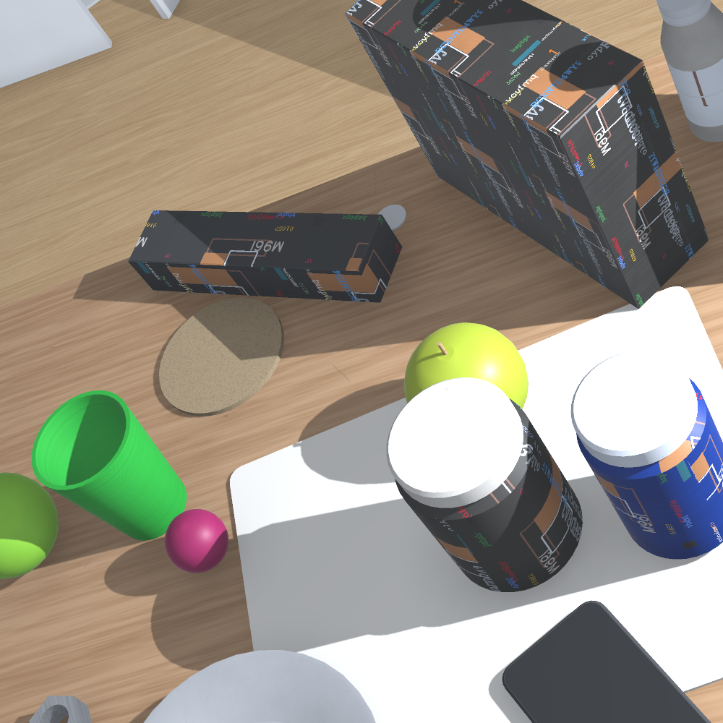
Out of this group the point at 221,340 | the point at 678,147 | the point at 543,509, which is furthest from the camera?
the point at 221,340

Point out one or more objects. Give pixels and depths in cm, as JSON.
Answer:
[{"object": "jar", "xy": [653, 452], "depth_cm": 70.4}, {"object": "coin", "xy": [394, 215], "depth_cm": 102.5}]

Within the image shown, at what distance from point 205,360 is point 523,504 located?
33.4cm

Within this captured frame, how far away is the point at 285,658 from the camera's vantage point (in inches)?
32.98

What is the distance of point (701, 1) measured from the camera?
2.832 ft

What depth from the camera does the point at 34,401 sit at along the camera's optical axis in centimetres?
107.4

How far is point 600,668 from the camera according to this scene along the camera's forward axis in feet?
2.51

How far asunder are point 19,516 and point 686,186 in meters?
0.47

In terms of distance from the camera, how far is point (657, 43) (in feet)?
6.58

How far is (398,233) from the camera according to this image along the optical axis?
3.335ft

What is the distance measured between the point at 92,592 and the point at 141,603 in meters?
0.04

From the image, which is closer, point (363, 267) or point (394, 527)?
point (394, 527)

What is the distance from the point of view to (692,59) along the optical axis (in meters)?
0.89

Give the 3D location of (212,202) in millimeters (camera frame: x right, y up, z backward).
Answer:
(-224, 239, -2204)

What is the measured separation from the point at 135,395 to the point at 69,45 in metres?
1.64

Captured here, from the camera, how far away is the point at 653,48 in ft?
6.58

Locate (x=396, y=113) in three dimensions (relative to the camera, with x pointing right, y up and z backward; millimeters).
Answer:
(52, 364, -2146)

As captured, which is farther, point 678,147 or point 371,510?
point 678,147
